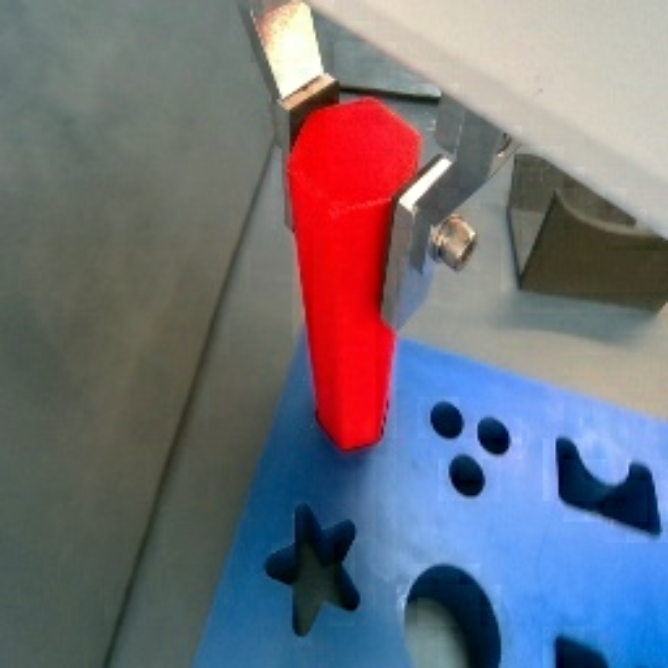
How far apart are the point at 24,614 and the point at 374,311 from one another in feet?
0.649

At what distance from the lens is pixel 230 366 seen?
12.24 inches

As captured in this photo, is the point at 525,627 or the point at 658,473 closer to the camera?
the point at 525,627

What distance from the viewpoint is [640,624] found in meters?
0.186

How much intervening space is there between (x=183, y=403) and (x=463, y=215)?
290 mm

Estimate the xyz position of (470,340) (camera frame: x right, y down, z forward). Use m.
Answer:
(0.116, 0.002, 0.327)

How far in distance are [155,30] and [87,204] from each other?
0.154 metres

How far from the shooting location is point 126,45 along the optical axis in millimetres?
315

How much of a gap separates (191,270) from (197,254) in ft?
0.042

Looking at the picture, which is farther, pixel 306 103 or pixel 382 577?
pixel 382 577

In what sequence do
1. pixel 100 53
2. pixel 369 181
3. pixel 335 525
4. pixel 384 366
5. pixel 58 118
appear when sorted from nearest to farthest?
pixel 369 181, pixel 384 366, pixel 335 525, pixel 58 118, pixel 100 53

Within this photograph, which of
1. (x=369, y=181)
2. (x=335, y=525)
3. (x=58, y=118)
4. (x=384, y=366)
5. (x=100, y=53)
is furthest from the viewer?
(x=100, y=53)

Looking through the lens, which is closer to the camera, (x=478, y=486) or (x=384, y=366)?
(x=384, y=366)

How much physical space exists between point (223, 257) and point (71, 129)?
0.125m

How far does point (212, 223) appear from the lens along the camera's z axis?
34.6cm

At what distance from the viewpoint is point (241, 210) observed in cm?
37.9

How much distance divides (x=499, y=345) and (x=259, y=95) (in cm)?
31.5

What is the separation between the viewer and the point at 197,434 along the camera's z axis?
0.931 feet

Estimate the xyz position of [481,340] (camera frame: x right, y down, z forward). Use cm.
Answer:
(12.5, 0.2, 32.7)

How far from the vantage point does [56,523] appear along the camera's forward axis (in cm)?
21.1

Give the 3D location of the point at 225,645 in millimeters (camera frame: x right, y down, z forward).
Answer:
(-44, 102, 179)

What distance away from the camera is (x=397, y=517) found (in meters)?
0.206

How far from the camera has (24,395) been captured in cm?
21.3
